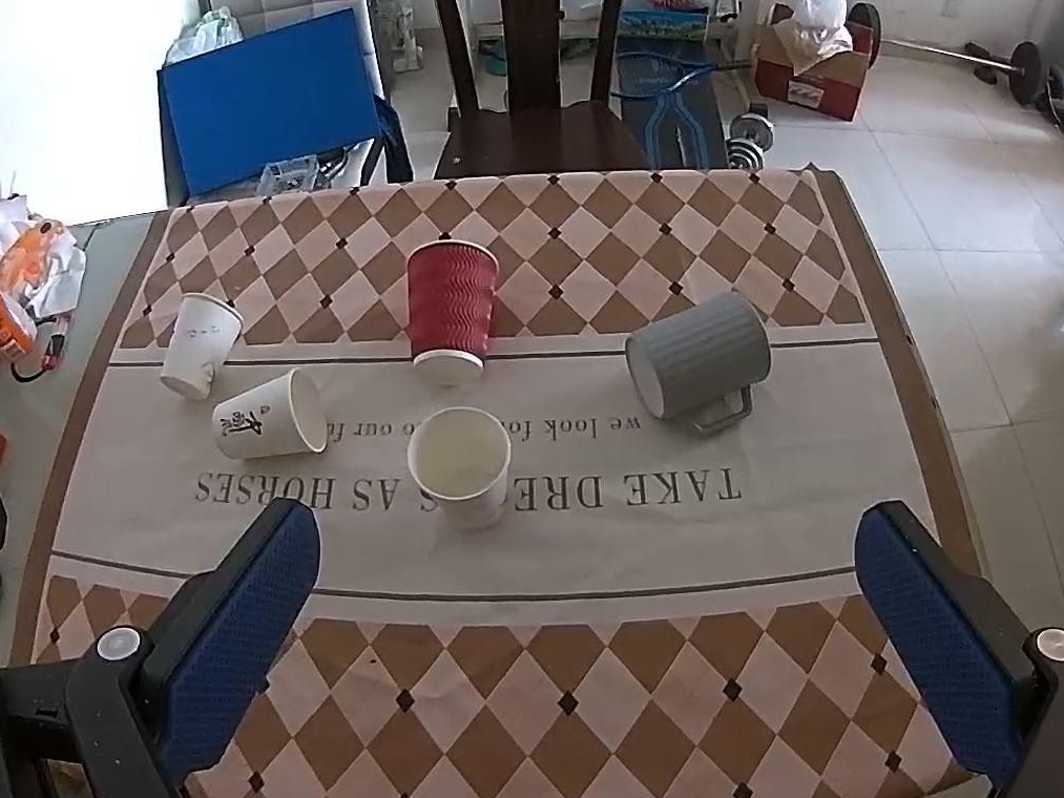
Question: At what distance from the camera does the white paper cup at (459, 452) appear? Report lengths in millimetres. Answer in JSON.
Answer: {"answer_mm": 493}

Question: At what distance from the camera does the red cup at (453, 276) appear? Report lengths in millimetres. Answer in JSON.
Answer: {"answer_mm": 575}

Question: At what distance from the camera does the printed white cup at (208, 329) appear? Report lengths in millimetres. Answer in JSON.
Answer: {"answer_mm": 565}

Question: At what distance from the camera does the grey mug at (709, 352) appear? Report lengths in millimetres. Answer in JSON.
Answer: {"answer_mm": 525}

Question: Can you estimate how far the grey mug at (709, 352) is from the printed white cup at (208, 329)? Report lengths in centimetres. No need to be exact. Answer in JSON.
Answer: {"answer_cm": 48}

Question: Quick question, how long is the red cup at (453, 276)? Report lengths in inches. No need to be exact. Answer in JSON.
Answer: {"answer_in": 5}

